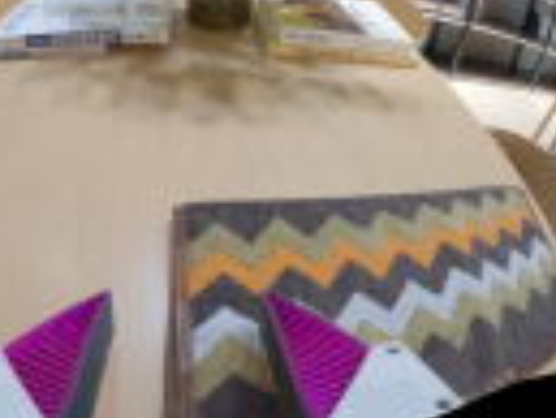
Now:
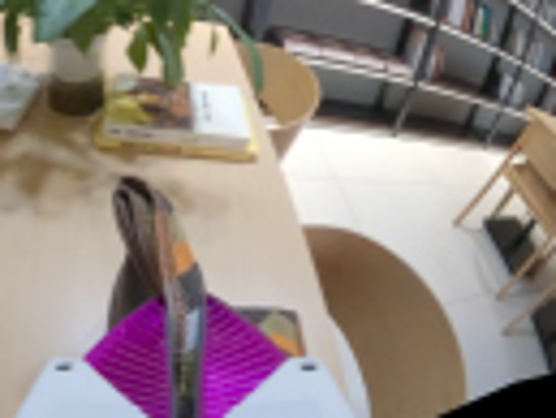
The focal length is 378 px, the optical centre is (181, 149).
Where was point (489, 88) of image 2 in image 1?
[528, 29]
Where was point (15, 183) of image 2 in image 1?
[198, 93]
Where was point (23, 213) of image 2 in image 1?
[228, 121]
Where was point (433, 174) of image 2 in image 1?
[492, 113]
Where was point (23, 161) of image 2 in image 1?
[195, 72]
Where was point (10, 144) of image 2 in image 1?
[168, 58]
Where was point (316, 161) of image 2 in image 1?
hidden
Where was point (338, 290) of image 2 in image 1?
hidden
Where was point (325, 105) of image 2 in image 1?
hidden
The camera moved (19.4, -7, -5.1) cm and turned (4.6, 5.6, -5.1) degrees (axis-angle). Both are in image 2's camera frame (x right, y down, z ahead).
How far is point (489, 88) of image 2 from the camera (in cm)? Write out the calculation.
Match in image 1: (528, 29)
Lens distortion: too large to triangulate
Depth: about 225.1 cm
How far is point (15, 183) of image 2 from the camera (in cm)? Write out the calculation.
Match in image 1: (198, 93)
Lens distortion: too large to triangulate
Depth: about 44.7 cm
